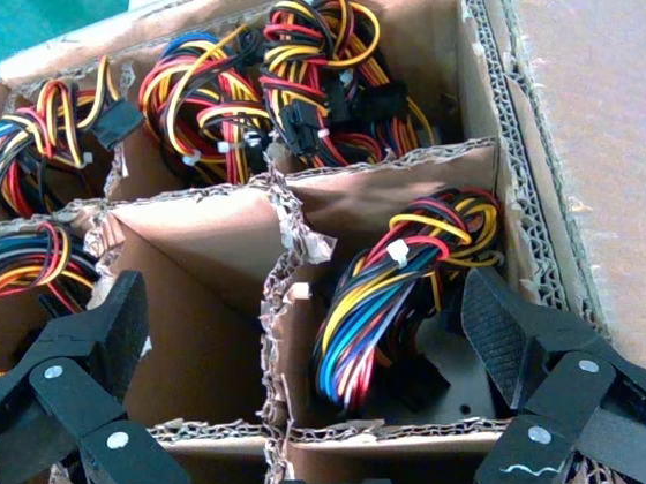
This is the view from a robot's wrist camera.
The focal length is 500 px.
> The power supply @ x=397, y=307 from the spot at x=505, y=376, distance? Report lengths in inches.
1.4in
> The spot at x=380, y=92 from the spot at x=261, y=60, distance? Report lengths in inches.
2.5in
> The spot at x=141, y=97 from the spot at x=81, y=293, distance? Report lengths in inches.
3.9in
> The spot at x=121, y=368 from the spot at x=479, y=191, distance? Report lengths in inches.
5.2in
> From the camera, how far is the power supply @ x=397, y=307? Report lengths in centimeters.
15.2cm
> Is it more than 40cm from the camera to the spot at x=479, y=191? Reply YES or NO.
NO
